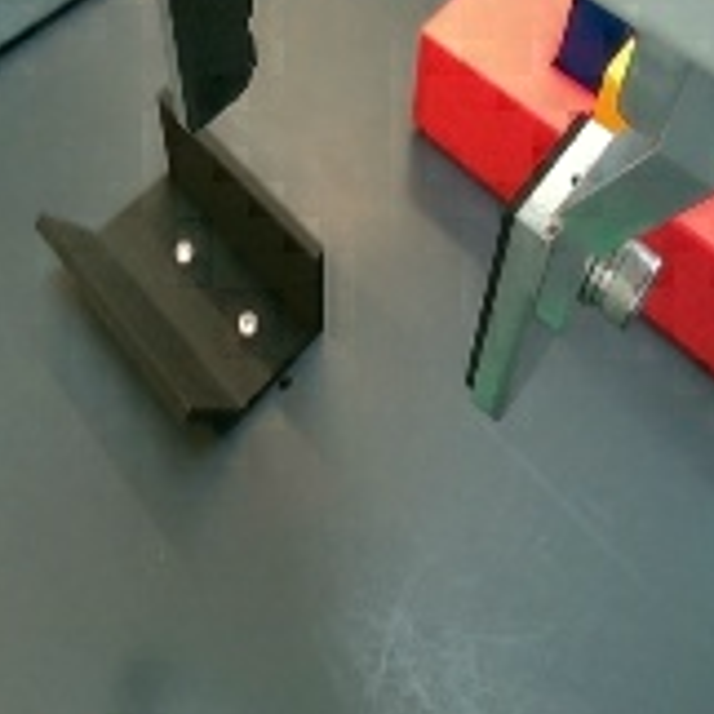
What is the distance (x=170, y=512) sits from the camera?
1.033 ft

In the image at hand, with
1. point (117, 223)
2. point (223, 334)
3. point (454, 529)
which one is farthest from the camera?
point (117, 223)

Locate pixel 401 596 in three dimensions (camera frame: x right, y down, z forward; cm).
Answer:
(1.9, 7.9, 30.5)

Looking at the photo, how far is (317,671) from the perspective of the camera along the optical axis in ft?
0.949

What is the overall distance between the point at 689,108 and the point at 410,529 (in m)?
0.243

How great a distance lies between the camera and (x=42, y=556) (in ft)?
0.992

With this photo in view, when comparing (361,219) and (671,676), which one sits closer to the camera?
(671,676)

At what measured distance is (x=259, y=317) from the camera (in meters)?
0.355

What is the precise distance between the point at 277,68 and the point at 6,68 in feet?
0.588

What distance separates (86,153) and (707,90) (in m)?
0.389

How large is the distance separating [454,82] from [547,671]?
0.766 feet

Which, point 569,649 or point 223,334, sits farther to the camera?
point 223,334

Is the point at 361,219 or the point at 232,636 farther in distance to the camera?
the point at 361,219

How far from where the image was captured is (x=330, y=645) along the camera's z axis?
294mm

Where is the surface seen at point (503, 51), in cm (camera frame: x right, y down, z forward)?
(7.9, -12.4, 38.1)

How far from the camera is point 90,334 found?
35.4 centimetres

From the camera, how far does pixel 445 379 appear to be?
353mm

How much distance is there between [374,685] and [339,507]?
62 mm

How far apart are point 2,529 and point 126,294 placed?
101mm

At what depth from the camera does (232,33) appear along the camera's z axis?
158mm

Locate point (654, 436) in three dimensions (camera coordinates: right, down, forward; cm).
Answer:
(14.3, 2.9, 34.6)

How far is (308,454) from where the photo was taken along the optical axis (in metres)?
0.332

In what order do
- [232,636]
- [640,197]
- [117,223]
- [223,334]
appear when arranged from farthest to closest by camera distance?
1. [117,223]
2. [223,334]
3. [232,636]
4. [640,197]
